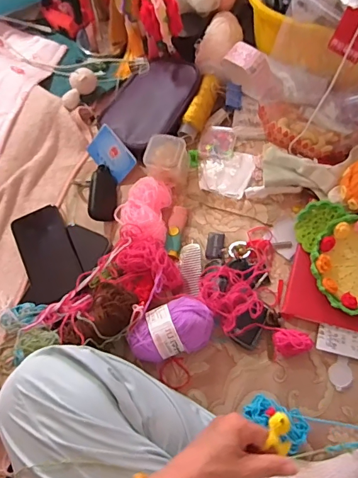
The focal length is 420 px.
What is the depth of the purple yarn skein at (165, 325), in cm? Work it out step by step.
Edges: (129, 347), (212, 315)
Real span ≈ 12.0 cm
Apparent span = √((212 − 129)² + (347 − 315)²) = 89 px
Depth = focal length × real span ÷ apparent span = 420 × 12.0 ÷ 89 = 56.6 cm
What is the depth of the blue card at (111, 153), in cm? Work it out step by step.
Edges: (93, 138), (132, 170)
Real span ≈ 8.0 cm
Apparent span = √((132 − 93)² + (170 − 138)²) = 50 px
Depth = focal length × real span ÷ apparent span = 420 × 8.0 ÷ 50 = 67.2 cm
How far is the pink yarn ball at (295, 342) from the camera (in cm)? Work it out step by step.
Edges: (272, 342), (314, 342)
Real span ≈ 5.7 cm
Apparent span = 314 − 272 = 42 px
Depth = focal length × real span ÷ apparent span = 420 × 5.7 ÷ 42 = 57.0 cm
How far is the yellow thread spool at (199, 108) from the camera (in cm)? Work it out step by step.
Edges: (215, 77), (185, 138)
Real span ≈ 11.0 cm
Apparent span = √((215 − 185)² + (138 − 77)²) = 68 px
Depth = focal length × real span ÷ apparent span = 420 × 11.0 ÷ 68 = 67.9 cm
